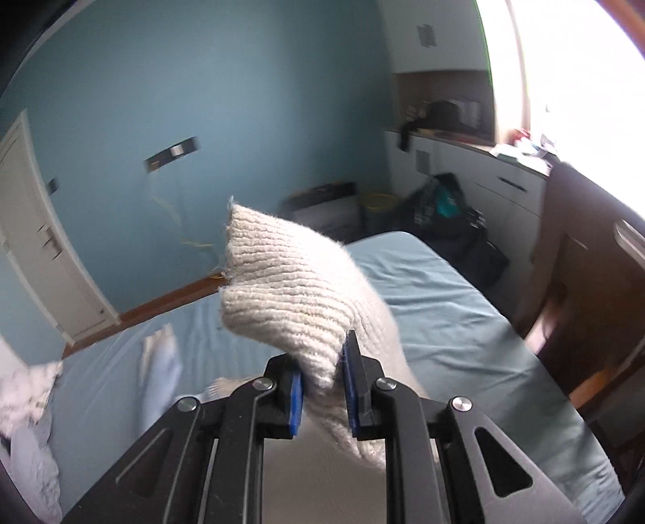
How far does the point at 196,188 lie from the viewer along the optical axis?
1.263 m

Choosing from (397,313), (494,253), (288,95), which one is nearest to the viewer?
(397,313)

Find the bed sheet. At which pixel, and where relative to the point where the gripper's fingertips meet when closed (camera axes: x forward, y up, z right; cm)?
(423,290), offset (49.6, -0.2, 27.4)

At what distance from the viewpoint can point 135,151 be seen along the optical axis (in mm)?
991

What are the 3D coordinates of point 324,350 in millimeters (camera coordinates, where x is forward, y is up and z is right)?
(96, -30, 1)

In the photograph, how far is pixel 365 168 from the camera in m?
1.532

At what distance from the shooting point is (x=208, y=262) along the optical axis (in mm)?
1541

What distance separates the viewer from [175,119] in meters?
0.988

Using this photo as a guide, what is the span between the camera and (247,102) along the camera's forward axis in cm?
108.2

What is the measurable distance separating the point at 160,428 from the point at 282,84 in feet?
5.046

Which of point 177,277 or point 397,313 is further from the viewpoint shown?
point 177,277

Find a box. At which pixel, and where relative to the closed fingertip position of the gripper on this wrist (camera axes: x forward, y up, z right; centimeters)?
[327, 206], offset (138.8, 47.8, 3.6)

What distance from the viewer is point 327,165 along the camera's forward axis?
1.441 metres

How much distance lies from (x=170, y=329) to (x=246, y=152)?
104.3 centimetres

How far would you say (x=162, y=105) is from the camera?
907mm

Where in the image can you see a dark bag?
(447, 214)

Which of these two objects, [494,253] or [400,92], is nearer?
[494,253]

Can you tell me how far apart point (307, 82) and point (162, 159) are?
0.948 meters

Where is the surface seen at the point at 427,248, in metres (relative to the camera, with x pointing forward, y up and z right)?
(0.780, 0.095, 0.357)

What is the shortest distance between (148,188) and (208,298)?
0.961 m
